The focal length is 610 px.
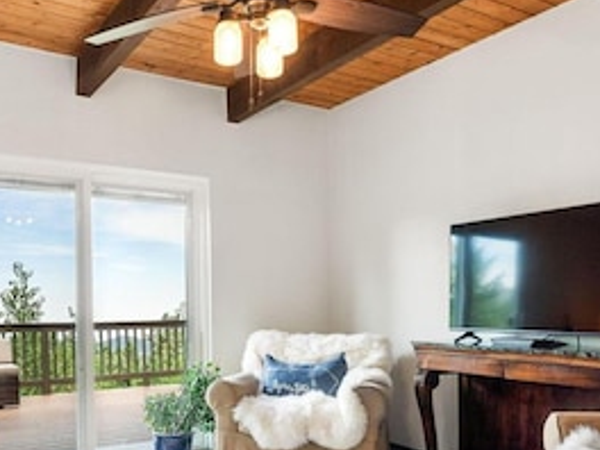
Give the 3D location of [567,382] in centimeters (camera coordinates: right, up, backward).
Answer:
(122, -75, -288)

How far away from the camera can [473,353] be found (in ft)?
11.0

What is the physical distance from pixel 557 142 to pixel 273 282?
2106 mm

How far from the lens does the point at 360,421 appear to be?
312 cm

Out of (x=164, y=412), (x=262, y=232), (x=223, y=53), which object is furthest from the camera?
(x=262, y=232)

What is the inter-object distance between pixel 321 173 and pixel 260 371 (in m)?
1.85

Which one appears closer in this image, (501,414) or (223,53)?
(223,53)

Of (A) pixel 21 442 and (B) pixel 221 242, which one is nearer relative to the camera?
(A) pixel 21 442

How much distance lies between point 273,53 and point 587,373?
1935mm

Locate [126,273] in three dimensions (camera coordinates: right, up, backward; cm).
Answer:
(-123, -35, -418)

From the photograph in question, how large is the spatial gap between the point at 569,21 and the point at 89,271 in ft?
10.3

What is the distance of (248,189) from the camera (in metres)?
4.69

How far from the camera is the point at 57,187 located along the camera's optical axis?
13.1 ft

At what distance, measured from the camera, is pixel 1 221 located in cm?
375

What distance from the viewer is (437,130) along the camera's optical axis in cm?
431

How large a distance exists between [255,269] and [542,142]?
206 cm

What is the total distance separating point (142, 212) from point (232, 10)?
2235 mm

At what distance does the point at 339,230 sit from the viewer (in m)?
4.96

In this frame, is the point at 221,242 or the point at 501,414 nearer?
the point at 501,414

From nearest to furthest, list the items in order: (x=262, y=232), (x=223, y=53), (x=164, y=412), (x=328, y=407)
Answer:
1. (x=223, y=53)
2. (x=328, y=407)
3. (x=164, y=412)
4. (x=262, y=232)

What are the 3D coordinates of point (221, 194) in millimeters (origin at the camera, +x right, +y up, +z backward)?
(-596, 197, -4542)

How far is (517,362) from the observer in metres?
3.12

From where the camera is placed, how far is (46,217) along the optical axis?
3.91 m
